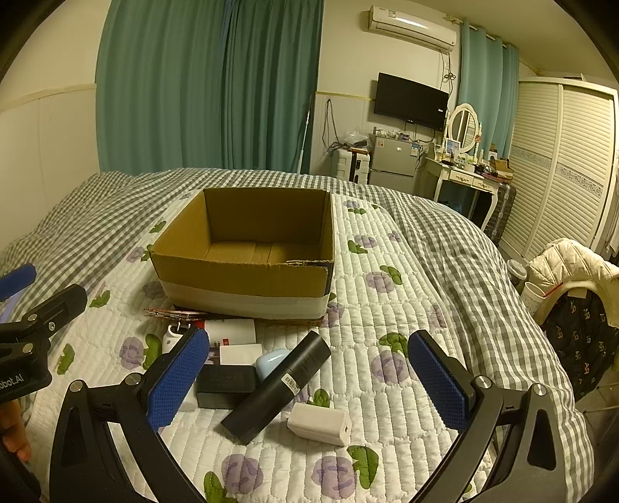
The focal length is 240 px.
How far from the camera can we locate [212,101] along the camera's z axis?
172.7 cm

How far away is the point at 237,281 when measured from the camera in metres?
0.248

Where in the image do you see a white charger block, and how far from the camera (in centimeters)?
(319, 424), 17.2 centimeters

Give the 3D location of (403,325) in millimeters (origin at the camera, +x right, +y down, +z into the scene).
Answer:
(123, 84, 285)

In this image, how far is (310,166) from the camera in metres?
2.243

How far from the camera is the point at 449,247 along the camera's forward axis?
40.3 centimetres

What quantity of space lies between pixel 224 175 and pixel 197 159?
4.355 feet

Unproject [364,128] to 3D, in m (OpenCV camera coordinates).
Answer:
(0.525, -1.257, 1.982)

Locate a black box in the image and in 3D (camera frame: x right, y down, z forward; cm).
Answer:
(226, 387), at (-8.2, 12.7, 20.4)

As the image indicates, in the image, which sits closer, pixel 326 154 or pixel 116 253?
pixel 116 253

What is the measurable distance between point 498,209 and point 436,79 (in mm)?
1462

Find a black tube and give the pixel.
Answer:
(277, 387)

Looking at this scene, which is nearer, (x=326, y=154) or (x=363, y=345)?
(x=363, y=345)

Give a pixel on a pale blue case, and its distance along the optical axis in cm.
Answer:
(271, 362), 24.0 cm

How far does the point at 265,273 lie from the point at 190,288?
101 mm

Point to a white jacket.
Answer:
(573, 267)

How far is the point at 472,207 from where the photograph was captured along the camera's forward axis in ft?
6.961

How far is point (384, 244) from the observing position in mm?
450

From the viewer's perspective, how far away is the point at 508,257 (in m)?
1.827

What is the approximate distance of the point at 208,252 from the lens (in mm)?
410

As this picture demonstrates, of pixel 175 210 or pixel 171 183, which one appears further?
pixel 171 183

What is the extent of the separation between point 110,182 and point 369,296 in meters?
1.020
